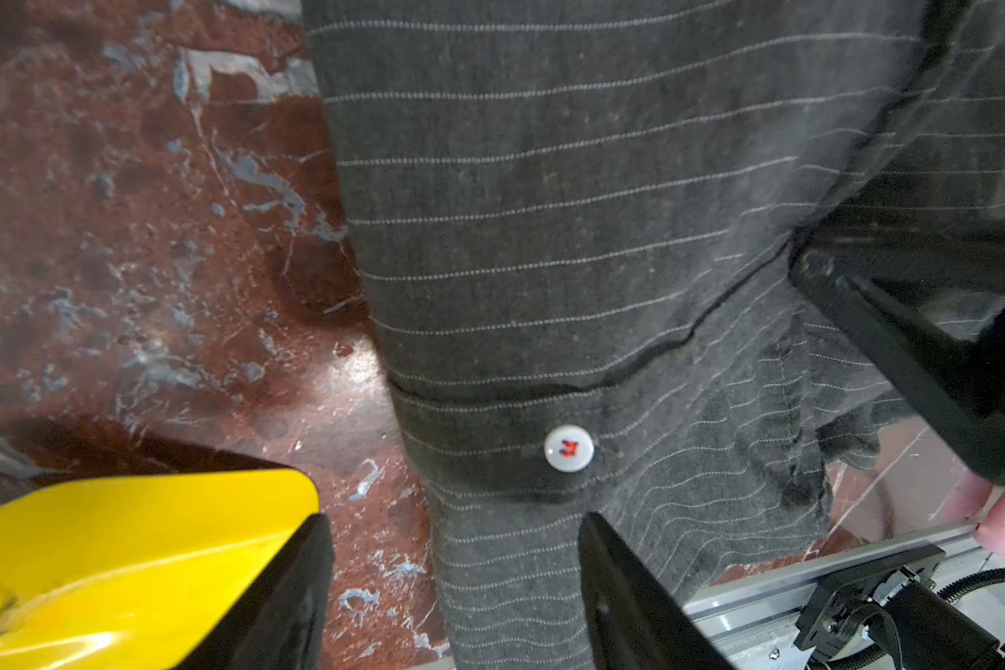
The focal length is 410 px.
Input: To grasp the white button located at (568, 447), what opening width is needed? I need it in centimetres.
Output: 1.4 cm
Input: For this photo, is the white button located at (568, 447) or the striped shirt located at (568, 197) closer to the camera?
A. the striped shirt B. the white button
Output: A.
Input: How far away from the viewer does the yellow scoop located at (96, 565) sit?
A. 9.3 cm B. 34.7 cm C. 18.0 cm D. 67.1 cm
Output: A.
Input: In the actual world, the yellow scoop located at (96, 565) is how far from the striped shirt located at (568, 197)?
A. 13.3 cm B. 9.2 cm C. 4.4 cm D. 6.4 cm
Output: A.
